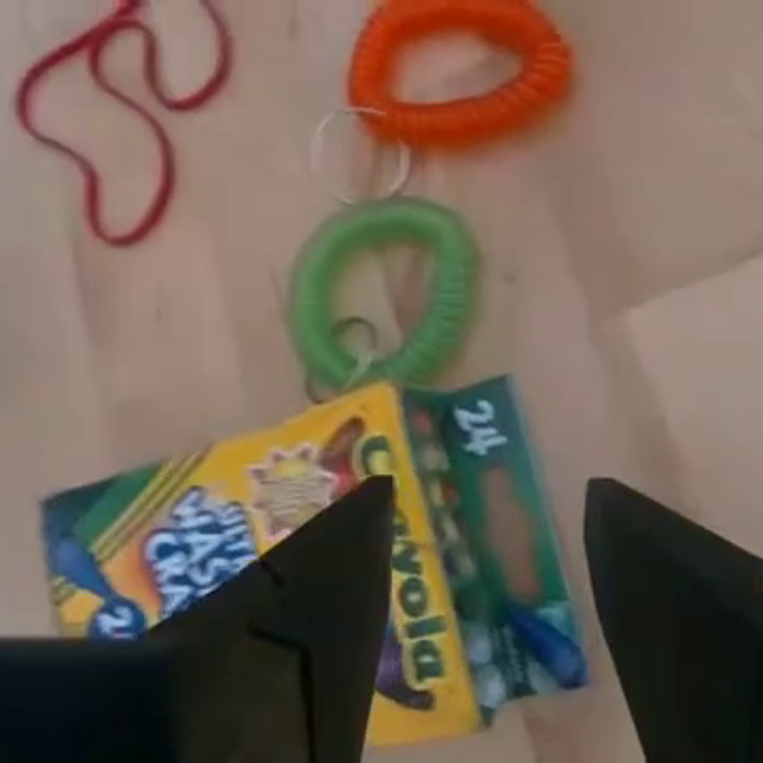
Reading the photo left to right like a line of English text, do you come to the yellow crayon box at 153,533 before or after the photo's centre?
before
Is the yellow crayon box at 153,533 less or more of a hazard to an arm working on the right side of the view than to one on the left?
less
